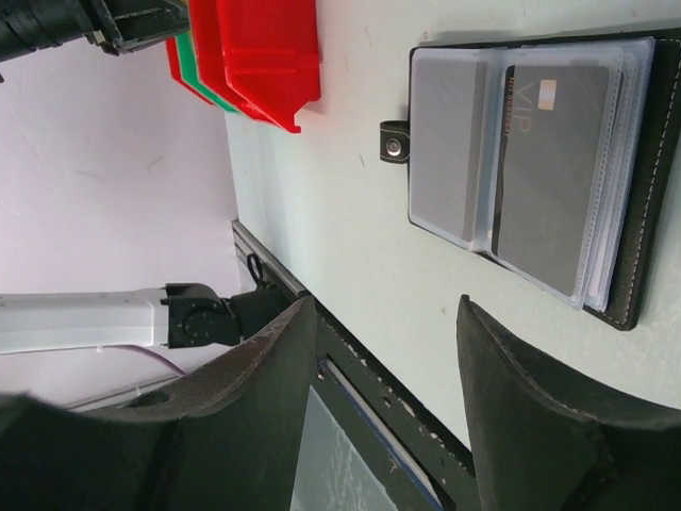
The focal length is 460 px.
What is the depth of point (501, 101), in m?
0.202
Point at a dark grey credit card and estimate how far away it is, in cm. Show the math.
Pixel: (553, 105)
Edges: (532, 274), (559, 66)
Size in pixels = √((559 - 532)² + (274 - 66)²) = 210 px
Physical size ≈ 8.4 cm
Depth = focal length · physical size / size in pixels = 460 · 8.4 / 210 = 18.4 cm
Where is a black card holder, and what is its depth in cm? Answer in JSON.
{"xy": [676, 55], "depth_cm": 13.8}
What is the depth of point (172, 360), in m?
0.829
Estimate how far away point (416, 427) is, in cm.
35.1
